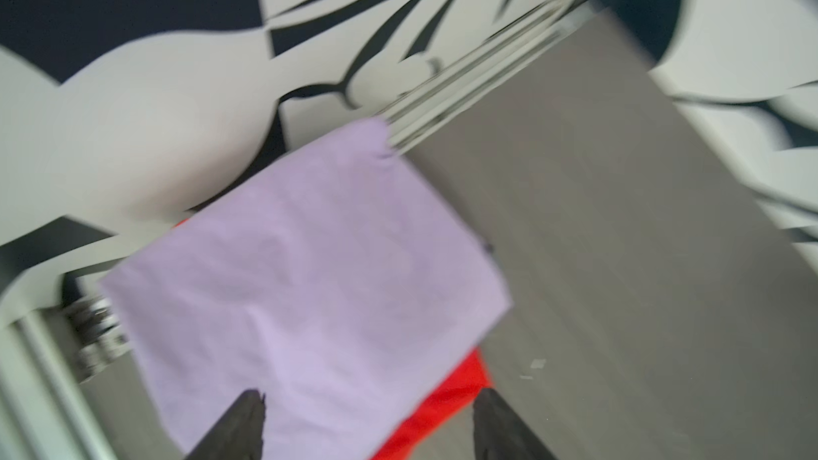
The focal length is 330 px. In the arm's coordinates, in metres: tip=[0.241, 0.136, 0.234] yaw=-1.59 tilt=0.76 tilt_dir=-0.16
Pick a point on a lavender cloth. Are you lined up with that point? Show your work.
Lavender cloth: at (325, 291)
Going straight down, the gripper lands at: (333, 362)
Offset right in the picture: about -0.006 m
Offset up in the picture: about 0.044 m
Picture right, in the arm's axes = (cos(yaw), sin(yaw)) = (cos(-1.59), sin(-1.59)) = (-0.019, -1.000)
Picture up, in the arm's axes = (-sin(yaw), cos(yaw)) = (1.000, -0.019)
Move = offset right * picture right + offset up * picture up = -0.006 * (-0.019, -1.000) + 0.044 * (1.000, -0.019) = (0.044, 0.005) m
New position = tip + move = (0.241, 0.136) + (0.044, 0.005) = (0.285, 0.141) m
Length of the move = sqrt(0.044^2 + 0.005^2) = 0.044 m
Lined up (within 0.02 m)? 0.044 >= 0.02, so no
